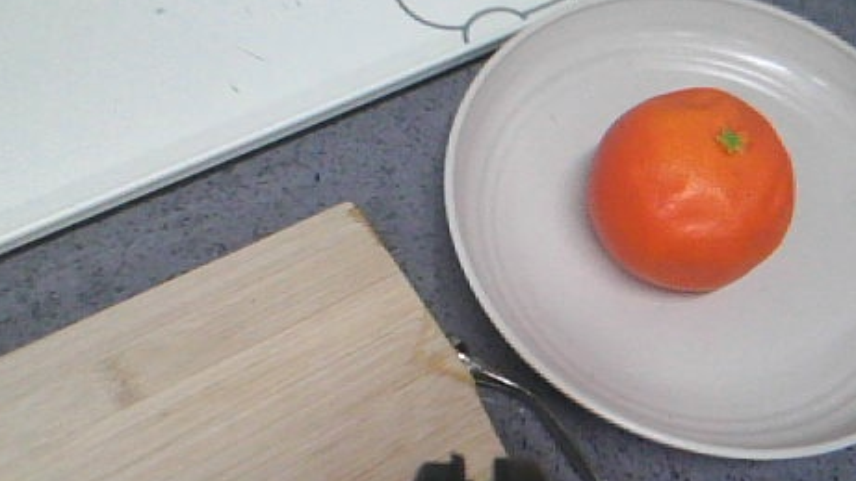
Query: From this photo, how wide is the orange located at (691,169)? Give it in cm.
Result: 6.8 centimeters
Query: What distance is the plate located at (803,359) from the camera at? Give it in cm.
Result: 33.7 centimeters
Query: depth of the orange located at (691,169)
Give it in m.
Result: 0.302 meters
